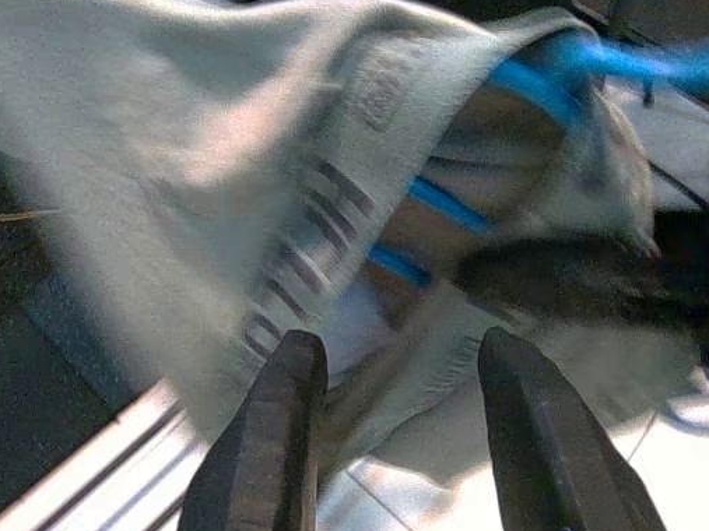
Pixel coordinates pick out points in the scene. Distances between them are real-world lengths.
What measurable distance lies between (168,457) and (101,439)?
107 mm

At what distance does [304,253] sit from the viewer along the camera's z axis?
16.9cm

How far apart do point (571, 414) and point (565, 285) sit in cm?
9.3

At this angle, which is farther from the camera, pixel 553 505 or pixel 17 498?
pixel 17 498

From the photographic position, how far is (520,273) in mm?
161

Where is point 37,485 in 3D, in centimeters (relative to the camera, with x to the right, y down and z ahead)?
(-45.1, 31.3, 79.2)

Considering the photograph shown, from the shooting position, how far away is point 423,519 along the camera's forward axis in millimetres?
745

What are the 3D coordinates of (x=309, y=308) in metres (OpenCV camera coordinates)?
(-0.014, 0.013, 0.174)

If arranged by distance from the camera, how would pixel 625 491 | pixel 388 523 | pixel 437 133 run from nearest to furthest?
1. pixel 625 491
2. pixel 437 133
3. pixel 388 523

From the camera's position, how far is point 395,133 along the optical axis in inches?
5.25

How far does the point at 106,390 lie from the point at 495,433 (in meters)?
0.892

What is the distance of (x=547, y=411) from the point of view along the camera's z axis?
7.5 centimetres

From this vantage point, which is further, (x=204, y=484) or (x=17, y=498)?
(x=17, y=498)

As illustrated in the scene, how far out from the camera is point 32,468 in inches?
31.54

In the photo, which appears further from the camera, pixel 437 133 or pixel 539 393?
pixel 437 133

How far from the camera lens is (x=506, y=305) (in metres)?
0.165

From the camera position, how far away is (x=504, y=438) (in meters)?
0.083

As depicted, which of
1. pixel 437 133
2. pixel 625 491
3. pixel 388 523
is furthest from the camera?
pixel 388 523

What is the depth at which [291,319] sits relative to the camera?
183 millimetres

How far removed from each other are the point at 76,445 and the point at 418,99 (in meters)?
0.867

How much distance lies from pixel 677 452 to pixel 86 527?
82.7 centimetres

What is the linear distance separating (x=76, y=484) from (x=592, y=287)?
2.764 feet

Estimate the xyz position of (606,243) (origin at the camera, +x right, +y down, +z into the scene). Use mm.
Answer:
(78, -7, 173)
